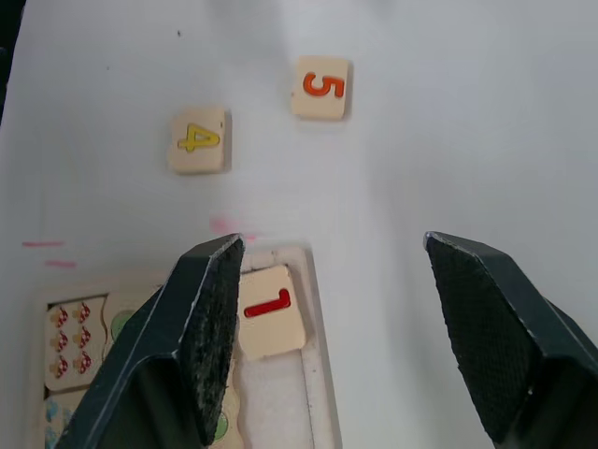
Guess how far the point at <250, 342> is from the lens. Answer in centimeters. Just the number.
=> 15.3
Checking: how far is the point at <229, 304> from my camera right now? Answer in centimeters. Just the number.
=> 8.5
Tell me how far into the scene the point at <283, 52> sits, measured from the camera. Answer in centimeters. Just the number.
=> 19.3
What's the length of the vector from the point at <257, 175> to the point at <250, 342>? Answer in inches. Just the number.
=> 3.0
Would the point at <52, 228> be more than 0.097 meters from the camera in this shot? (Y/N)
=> Y
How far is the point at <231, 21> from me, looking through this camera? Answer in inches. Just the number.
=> 7.9
